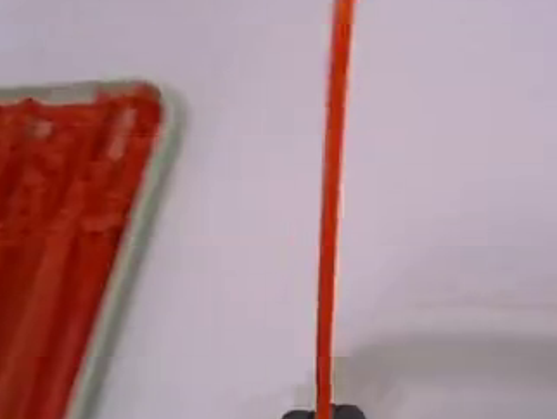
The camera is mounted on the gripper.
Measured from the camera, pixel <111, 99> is 40.5 cm away.
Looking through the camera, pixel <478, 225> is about 28.5 cm away.
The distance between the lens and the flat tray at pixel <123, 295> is 35.3 cm.
